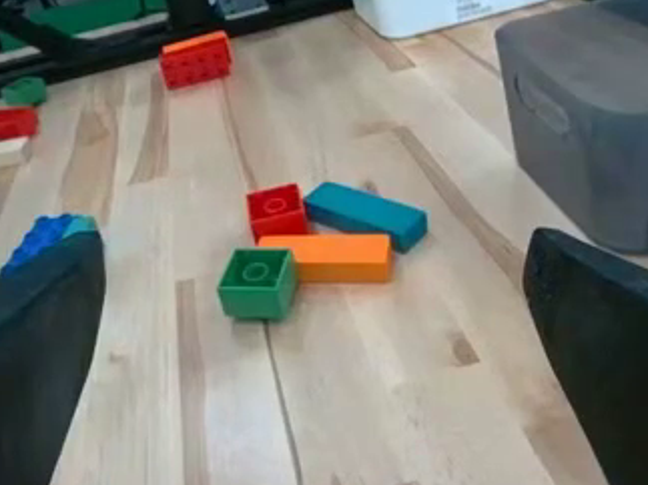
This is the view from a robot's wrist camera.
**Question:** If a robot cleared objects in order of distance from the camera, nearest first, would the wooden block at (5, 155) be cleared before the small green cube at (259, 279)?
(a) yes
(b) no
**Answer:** (b)

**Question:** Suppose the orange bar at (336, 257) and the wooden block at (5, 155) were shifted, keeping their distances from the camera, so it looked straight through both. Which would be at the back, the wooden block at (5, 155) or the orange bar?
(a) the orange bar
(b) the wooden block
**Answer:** (b)

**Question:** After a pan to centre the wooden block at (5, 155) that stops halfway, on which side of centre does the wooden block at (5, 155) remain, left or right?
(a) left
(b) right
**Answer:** (a)

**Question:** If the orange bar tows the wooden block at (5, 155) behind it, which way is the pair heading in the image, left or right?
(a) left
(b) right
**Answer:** (b)

